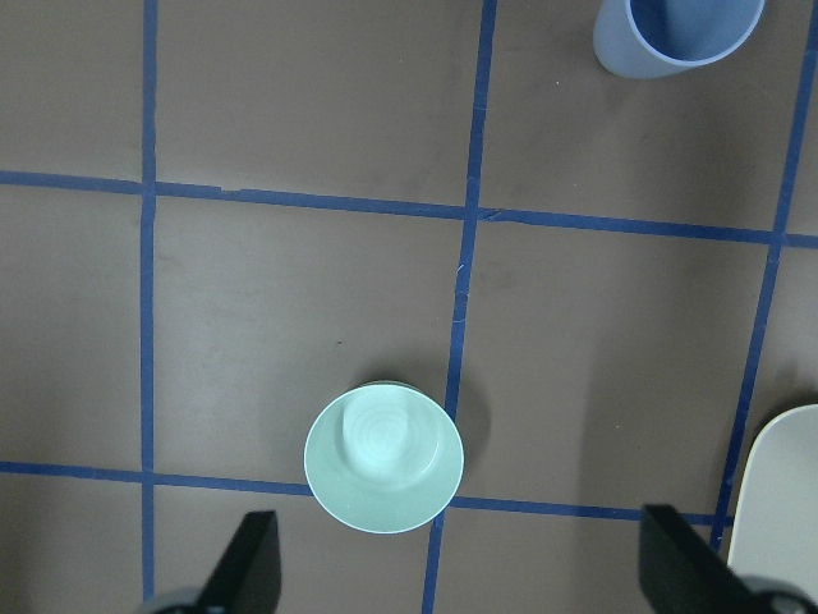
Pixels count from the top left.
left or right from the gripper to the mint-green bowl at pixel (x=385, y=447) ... Left.
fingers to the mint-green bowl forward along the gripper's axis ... 31.5 centimetres.
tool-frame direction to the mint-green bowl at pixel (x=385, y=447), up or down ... Down.
